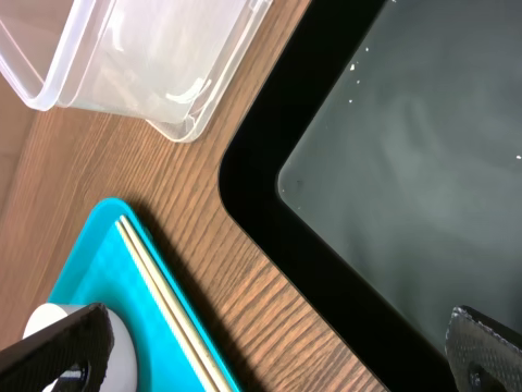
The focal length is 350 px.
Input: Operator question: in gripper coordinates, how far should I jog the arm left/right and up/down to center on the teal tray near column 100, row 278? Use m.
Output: 0.168 m left, 0.138 m down
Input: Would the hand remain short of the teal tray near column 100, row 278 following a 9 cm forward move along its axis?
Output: yes
